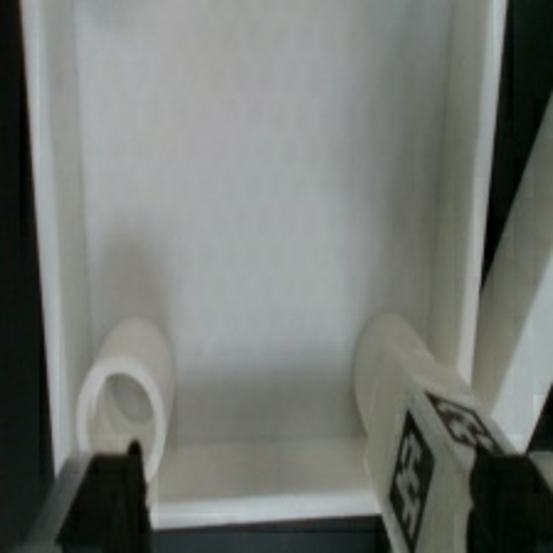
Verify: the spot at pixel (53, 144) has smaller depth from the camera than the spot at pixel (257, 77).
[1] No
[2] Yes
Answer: 2
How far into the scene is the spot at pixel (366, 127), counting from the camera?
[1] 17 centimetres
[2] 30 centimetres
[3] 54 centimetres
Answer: 1
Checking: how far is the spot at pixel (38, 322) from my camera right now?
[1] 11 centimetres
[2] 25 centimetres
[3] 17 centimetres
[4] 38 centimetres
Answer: 3
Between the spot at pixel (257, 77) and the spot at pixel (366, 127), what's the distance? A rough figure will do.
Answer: 5 centimetres
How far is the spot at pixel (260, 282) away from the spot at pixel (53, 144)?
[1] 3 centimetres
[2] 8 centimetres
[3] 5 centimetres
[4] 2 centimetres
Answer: 2
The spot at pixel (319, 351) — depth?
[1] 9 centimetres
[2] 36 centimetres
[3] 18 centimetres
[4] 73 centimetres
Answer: 3
